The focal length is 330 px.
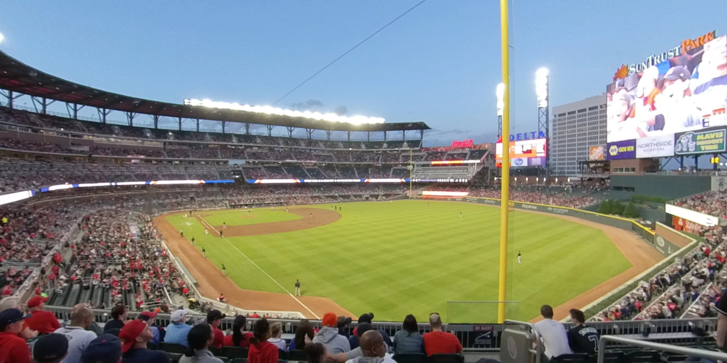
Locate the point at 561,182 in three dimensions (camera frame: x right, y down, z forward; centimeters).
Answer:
(3899, 12, 6481)

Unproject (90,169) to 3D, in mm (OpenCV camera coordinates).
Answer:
(-39046, -1692, 47062)

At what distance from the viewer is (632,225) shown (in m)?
32.5

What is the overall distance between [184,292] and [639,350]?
17706mm

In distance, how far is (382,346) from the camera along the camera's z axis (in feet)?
10.9

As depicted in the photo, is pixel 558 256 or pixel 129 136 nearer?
pixel 558 256

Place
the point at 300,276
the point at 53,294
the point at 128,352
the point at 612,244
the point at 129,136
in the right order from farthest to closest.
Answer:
the point at 129,136 → the point at 612,244 → the point at 300,276 → the point at 53,294 → the point at 128,352

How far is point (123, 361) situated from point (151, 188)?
206ft

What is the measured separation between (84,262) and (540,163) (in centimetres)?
5846

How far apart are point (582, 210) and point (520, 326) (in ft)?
145

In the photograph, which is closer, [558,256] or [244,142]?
[558,256]

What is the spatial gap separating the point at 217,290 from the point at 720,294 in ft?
71.8

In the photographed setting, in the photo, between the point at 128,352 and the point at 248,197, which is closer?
the point at 128,352

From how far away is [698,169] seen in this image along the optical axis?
3788 centimetres

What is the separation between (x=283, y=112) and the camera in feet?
228

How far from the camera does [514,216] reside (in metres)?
40.5

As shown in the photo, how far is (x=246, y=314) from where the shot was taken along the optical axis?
47.0 ft

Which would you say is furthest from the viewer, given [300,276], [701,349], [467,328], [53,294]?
[300,276]

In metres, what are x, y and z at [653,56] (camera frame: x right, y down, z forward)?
(32.44, -13.98, 36.84)

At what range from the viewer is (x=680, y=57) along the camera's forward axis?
32.9 metres

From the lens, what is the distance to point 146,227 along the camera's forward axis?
3030cm

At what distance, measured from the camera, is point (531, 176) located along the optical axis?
245ft

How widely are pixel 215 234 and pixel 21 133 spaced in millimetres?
29848
